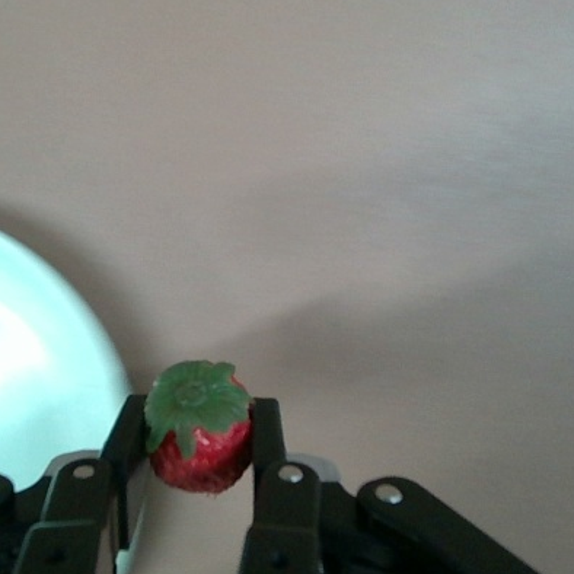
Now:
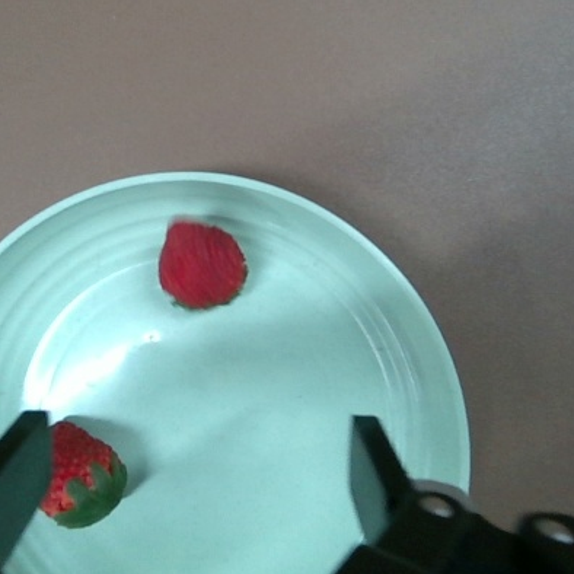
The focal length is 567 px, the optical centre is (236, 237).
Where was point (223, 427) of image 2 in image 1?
out of view
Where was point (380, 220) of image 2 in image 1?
[112, 260]
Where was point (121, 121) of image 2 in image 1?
out of view
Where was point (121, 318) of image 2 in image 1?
out of view
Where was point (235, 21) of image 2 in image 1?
out of view
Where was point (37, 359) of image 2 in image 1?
out of view
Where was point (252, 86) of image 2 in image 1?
[5, 120]
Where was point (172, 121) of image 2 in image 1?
out of view
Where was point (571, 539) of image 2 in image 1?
on the gripper
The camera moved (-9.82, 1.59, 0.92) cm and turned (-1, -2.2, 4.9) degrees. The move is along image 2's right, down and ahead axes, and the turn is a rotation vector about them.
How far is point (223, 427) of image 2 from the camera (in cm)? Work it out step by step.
Match in image 1: out of view, so can't triangulate
Depth ~ 21.8 cm
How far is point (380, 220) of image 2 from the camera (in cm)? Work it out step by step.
Match in image 1: (112, 260)
Lens distortion: small
Without the rotation = (112, 260) rotated by (1, 2.2, -4.9) degrees = (137, 259)
Parallax in x = 137 - 380 = -243 px
Pixels from centre = 137 - 236 = -99 px
Depth = (focal length * move right - pixels from centre * move ahead) / parallax = (567 * (-9.82) - (-99) * 0.92) / (-243) = (-5567.94 - (-91.08)) / (-243) = -5476.86 / (-243) = 22.5 cm
